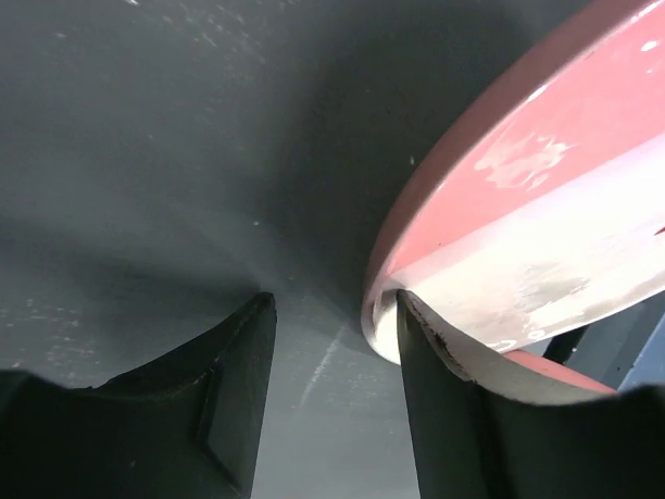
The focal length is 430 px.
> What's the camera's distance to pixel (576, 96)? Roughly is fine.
4 inches.
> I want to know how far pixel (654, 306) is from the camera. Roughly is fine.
14 inches.
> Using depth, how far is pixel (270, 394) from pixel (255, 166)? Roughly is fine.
4 inches.
